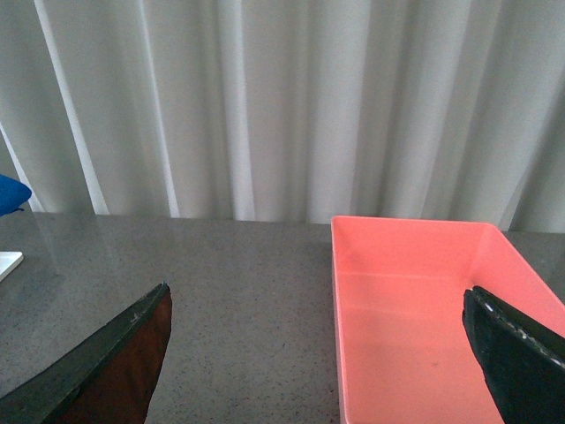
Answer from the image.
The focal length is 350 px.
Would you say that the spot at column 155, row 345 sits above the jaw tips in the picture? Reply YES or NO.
NO.
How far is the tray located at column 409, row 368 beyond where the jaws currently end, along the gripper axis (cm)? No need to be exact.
19 centimetres.
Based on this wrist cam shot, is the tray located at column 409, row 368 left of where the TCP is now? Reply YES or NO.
NO.
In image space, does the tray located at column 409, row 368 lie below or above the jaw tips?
Below.
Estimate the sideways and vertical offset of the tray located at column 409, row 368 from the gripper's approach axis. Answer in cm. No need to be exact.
14 centimetres to the right, 30 centimetres down.
